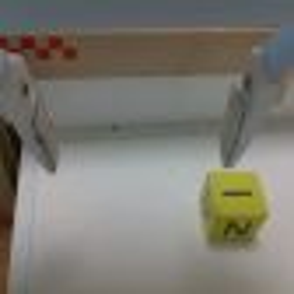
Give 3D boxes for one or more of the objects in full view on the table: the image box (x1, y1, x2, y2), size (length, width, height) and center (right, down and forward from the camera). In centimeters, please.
- yellow letter cube: [200, 172, 270, 242], [3.6, 3.5, 3.4], [5.7, 4.1, 25.2] cm

